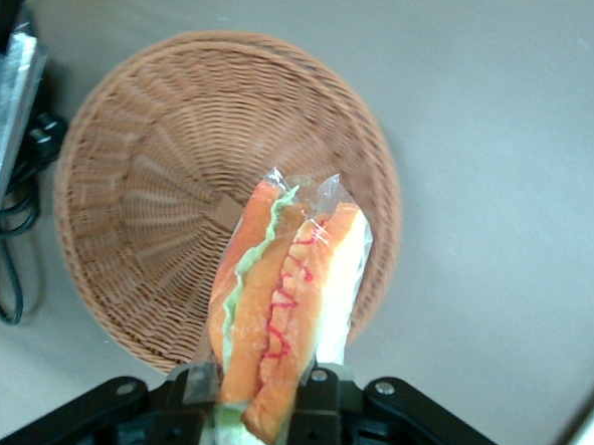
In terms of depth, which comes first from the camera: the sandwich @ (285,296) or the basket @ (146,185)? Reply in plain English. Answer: The sandwich is closest.
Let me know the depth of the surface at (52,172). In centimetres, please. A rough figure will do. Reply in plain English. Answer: Close to 39 centimetres.
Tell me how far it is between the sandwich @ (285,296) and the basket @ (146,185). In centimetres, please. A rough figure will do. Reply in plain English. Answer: I get 27 centimetres.
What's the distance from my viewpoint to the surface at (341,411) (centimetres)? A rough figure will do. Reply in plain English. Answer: The surface at (341,411) sits about 11 centimetres away.
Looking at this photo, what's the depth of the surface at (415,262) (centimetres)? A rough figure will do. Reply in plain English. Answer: Somewhere near 35 centimetres.
